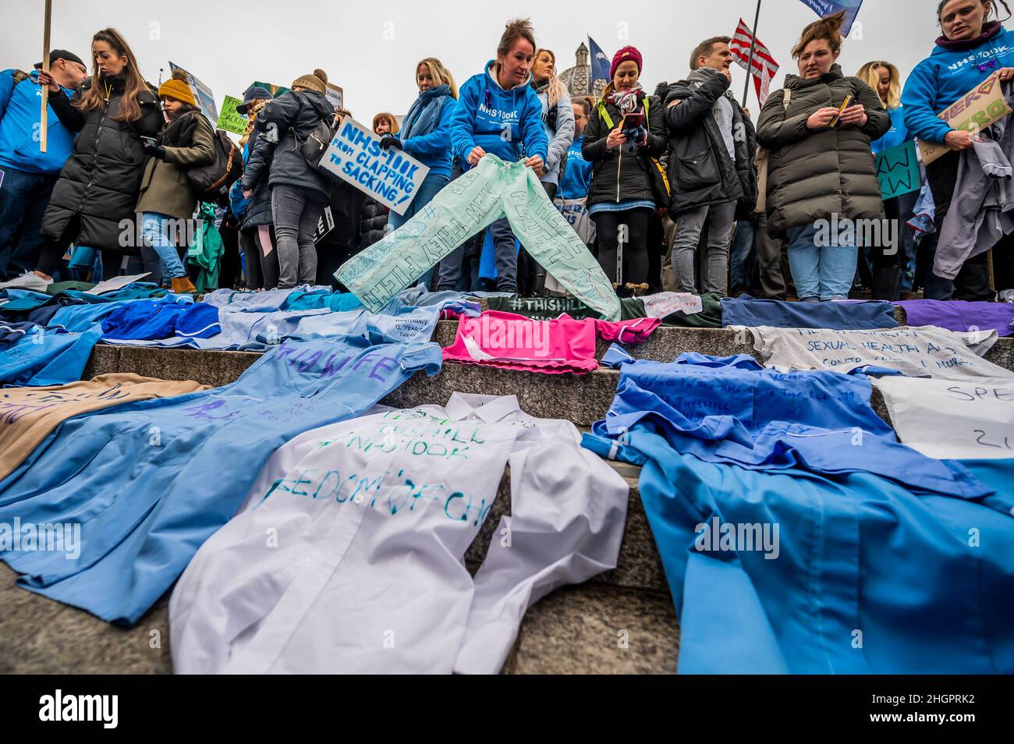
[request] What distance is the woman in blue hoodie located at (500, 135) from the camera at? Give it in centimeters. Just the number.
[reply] 304
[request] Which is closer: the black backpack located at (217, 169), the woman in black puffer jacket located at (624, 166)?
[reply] woman in black puffer jacket
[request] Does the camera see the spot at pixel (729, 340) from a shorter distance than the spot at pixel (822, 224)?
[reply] Yes
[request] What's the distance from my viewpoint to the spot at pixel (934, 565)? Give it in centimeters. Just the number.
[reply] 112
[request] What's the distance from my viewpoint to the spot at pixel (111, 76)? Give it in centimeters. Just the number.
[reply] 331
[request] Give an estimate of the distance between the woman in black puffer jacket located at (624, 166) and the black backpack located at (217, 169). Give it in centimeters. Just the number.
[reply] 283
